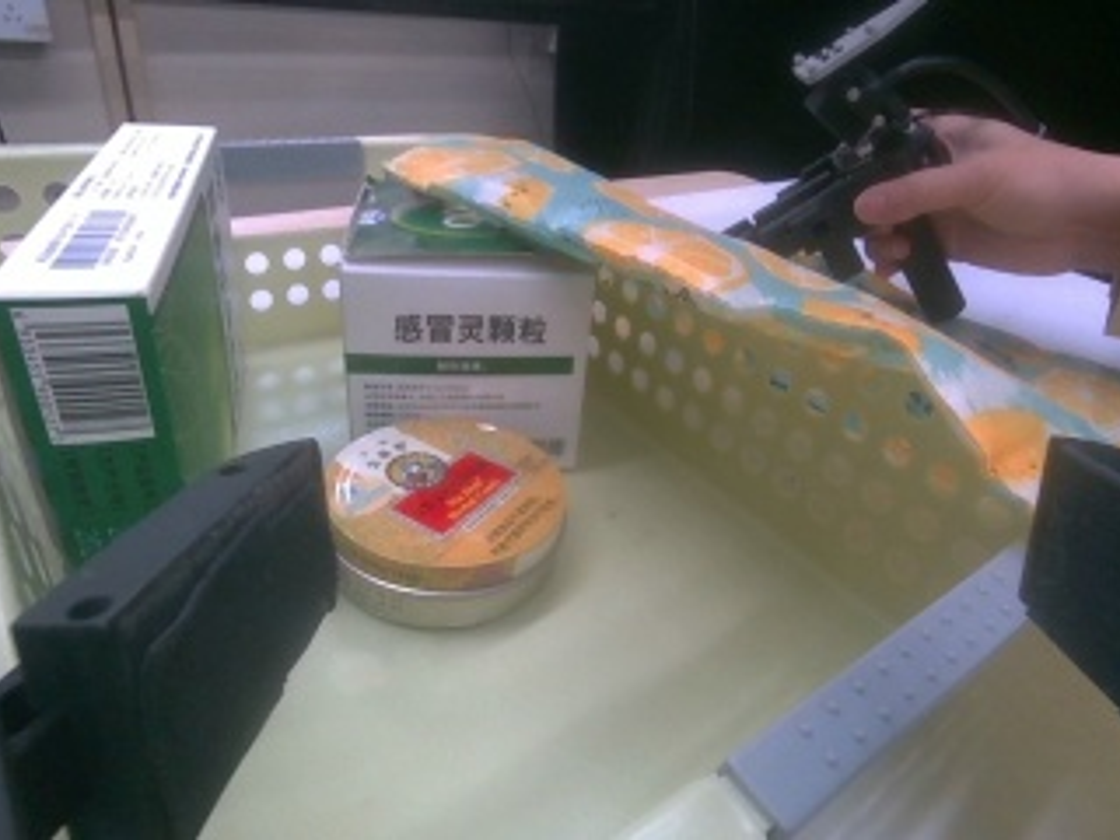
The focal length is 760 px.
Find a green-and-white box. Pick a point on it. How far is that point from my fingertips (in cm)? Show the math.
Where the fingertips would meet: at (667, 470), depth ≈ 11.4 cm
Green-and-white box: at (463, 302), depth ≈ 22.9 cm
Forward = object depth − fingertip depth = 22.9 − 11.4 = 11.5 cm
Right of the fingertips ≈ -5.1 cm
Down from the fingertips ≈ -4.3 cm
Straight-line distance = √(forward² + right² + down²) = √(11.5² + (-5.1)² + (-4.3)²) = 13.3 cm
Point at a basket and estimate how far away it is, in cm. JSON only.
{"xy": [533, 726], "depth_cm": 18.7}
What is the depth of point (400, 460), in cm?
22.7
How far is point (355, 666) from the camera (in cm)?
19.5
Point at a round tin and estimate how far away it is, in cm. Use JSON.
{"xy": [446, 484], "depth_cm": 22.1}
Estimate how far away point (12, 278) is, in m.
0.147
